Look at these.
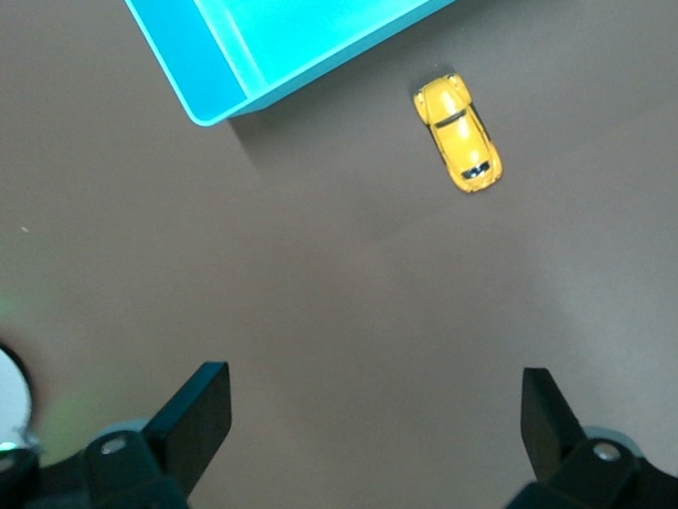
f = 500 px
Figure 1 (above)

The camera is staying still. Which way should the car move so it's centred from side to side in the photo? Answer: left
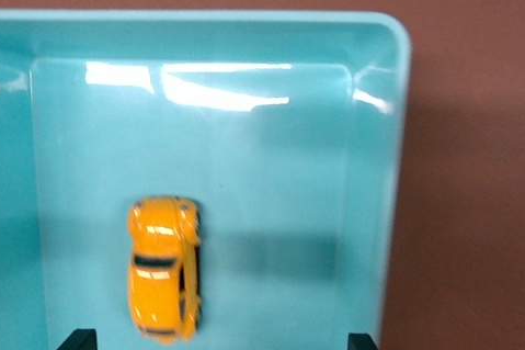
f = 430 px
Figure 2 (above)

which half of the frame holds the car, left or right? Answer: left
